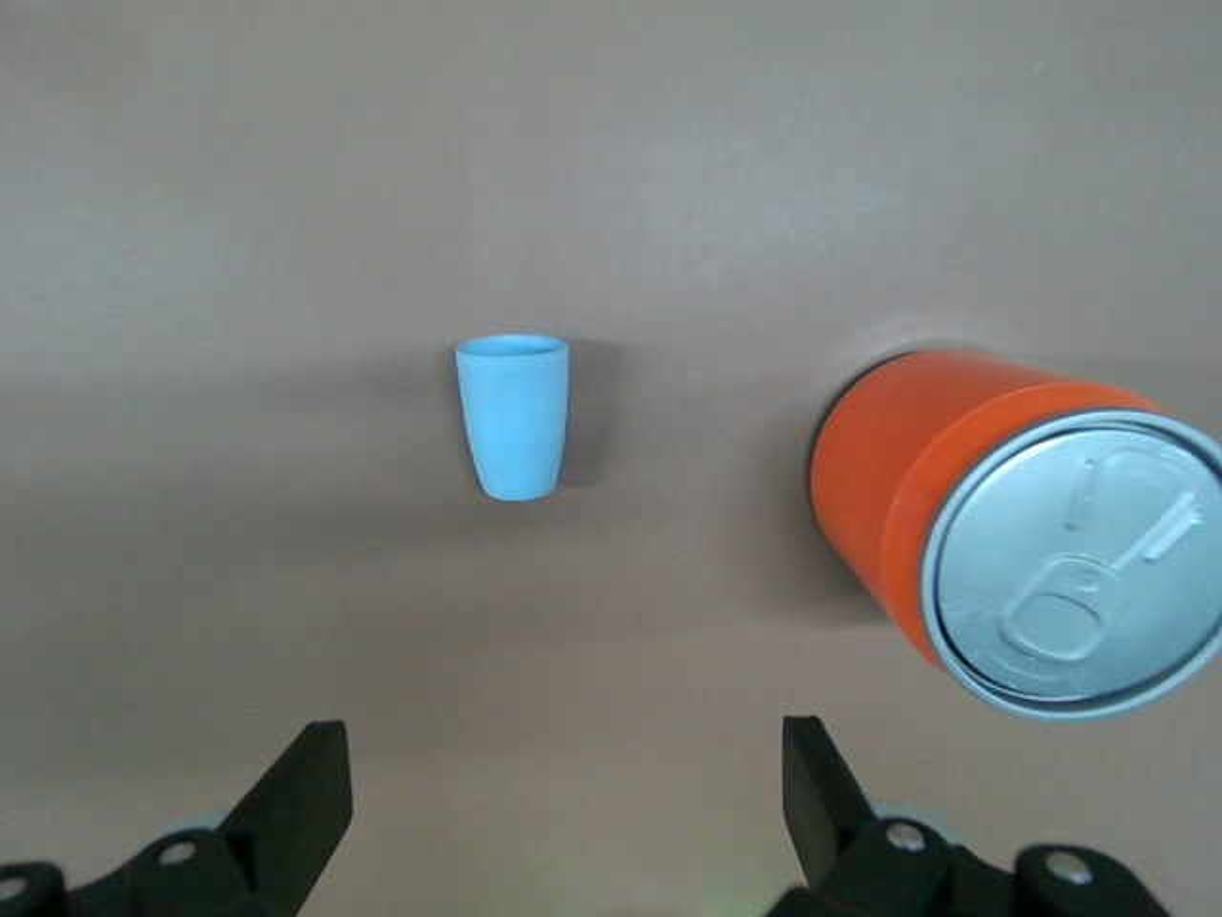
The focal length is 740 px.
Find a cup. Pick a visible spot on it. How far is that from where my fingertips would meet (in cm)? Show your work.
Where the fingertips would meet: pixel (567, 730), depth ≈ 16.4 cm
Cup: pixel (510, 373), depth ≈ 48.1 cm
Ahead = object depth - fingertip depth = 48.1 - 16.4 = 31.7 cm
Right of the fingertips ≈ -5.7 cm
Down from the fingertips ≈ -11.7 cm
Distance = √(ahead² + right² + down²) = √(31.7² + (-5.7)² + (-11.7)²) = 34.3 cm
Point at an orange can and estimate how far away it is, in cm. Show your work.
Pixel: (1028, 514)
Edge pixels: (980, 695), (1061, 376)
Size in the image = √((1061 - 980)² + (695 - 376)²) = 329 px
Actual size ≈ 17.0 cm
Distance from the camera = focal length × actual size / size in the image = 740 × 17.0 / 329 = 38.2 cm
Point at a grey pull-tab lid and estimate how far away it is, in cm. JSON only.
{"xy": [1072, 577], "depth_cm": 36.1}
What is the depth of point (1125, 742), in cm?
60.8
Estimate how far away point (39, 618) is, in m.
0.597
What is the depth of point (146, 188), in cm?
51.4
